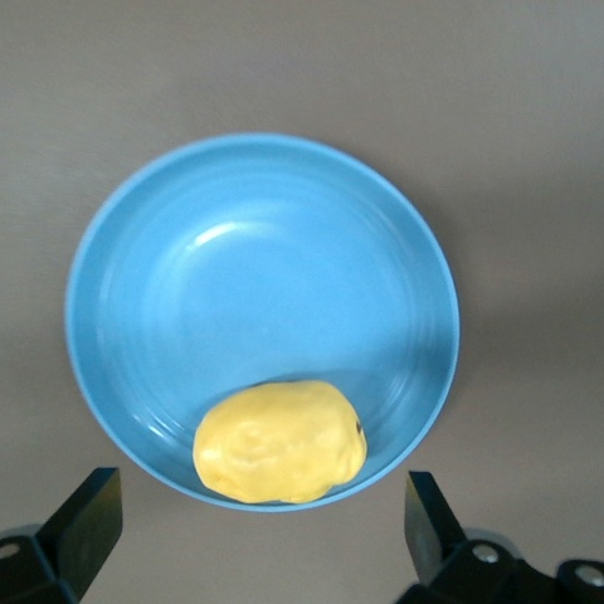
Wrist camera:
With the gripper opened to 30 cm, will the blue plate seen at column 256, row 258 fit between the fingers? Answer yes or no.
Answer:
Yes.
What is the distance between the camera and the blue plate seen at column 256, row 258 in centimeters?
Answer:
Roughly 25.9 cm.
